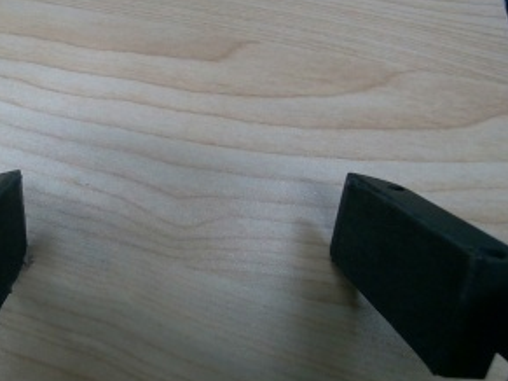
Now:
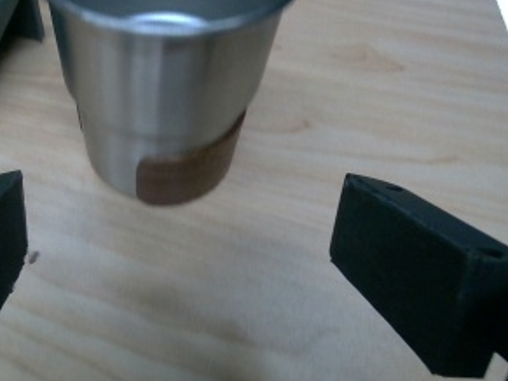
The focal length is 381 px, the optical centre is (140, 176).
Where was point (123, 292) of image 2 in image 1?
[52, 30]
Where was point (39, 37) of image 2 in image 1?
out of view
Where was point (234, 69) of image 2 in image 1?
out of view
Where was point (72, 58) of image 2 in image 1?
out of view
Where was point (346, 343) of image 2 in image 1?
[263, 49]
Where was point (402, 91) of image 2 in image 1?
out of view
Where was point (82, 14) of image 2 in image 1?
out of view
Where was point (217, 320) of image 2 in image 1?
[142, 42]
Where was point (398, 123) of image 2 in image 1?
out of view
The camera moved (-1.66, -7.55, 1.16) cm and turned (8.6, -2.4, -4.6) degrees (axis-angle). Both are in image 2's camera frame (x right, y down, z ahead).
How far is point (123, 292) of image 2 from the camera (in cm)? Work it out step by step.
Same point in image 1: (52, 30)
Lens distortion: small
Corrected for the turn = (52, 30) rotated by (-8.6, 2.4, 4.6) degrees = (81, 88)
Parallax in y = 88 - 292 = -204 px
Pixels from centre = 88 - 176 = -88 px
Depth = (focal length * move down - pixels from centre * move ahead) / parallax = (381 * (-7.55) - (-88) * 1.16) / (-204) = (-2876.55 - (-102.08)) / (-204) = -2774.47 / (-204) = 13.6 cm
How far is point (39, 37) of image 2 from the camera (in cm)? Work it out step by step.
Same point in image 1: out of view, so can't triangulate
Estimated depth ≈ 22.1 cm
